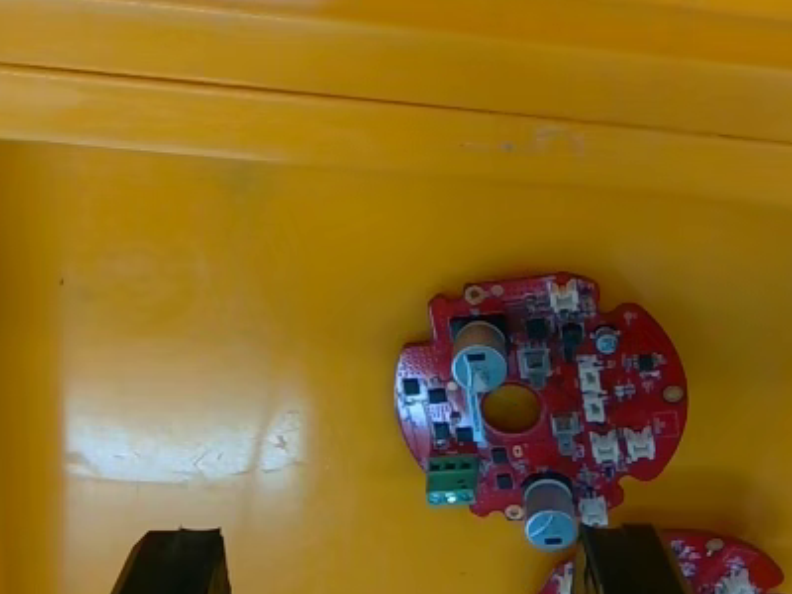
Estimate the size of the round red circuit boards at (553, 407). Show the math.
Actual size ≈ 9.3 cm
Opposite edges: (404, 347), (672, 456)
Size in the image = √((672 - 404)² + (456 - 347)²) = 289 px
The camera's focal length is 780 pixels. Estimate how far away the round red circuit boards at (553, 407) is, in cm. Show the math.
Depth = focal length · actual size / size in the image = 780 · 9.3 / 289 = 25.1 cm
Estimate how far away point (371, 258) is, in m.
0.238
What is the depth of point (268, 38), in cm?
15.0
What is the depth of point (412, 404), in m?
0.249
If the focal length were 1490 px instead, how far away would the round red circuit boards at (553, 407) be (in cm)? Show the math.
Depth = focal length · actual size / size in the image = 1490 · 9.3 / 289 = 47.9 cm
